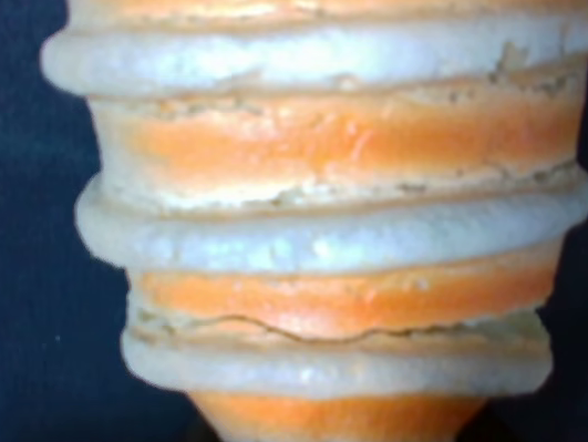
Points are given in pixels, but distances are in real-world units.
Measured point to point, the point at [52, 208] and the point at [152, 182] are 4.1 cm apart.
The point at [52, 208] has a depth from the camera of 10.6 cm.
The z-distance from the camera to the point at [167, 50] is 6.6 cm.
Checking the point at [246, 279] against the point at [53, 143], the one with less depth is the point at [246, 279].
The point at [153, 346] lies at a distance from the point at [246, 279] of about 1.5 cm.
The camera sees the point at [153, 346] at a depth of 7.6 cm.
From the lens, the point at [414, 403] is about 7.1 cm away.
